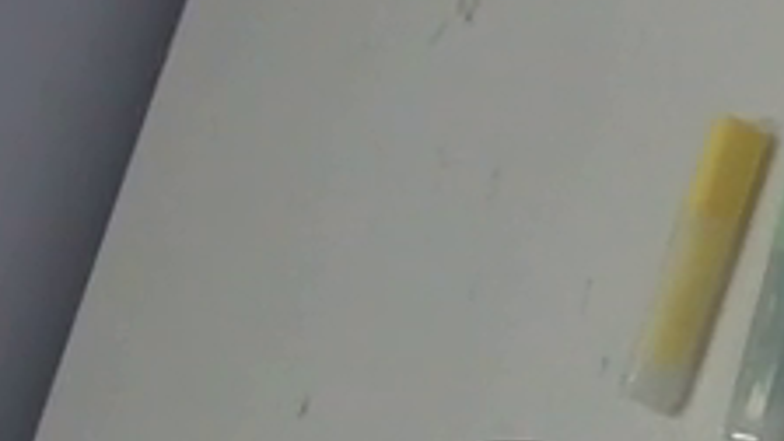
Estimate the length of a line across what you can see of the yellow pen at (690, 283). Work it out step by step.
Real span ≈ 11.8 cm
Edges: (649, 403), (748, 119)
Apparent span = sqrt((748 - 649)^2 + (403 - 119)^2) = 301 px
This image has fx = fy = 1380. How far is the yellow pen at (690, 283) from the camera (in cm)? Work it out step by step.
Distance from the camera = focal length * real span / apparent span = 1380 * 11.8 / 301 = 54.1 cm
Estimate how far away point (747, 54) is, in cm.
56.5
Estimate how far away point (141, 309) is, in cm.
77.1
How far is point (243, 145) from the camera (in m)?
0.76
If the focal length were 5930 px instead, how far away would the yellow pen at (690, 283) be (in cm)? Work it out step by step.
Distance from the camera = focal length * real span / apparent span = 5930 * 11.8 / 301 = 232.5 cm
